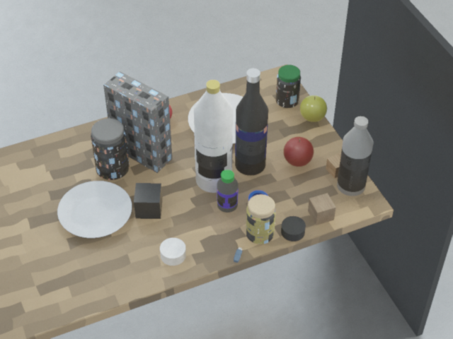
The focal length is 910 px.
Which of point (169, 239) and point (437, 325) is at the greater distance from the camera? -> Point (437, 325).
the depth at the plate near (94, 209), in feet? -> About 7.0 feet.
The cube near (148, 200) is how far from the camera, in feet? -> About 6.8 feet.
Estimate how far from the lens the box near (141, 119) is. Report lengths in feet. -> About 6.9 feet.
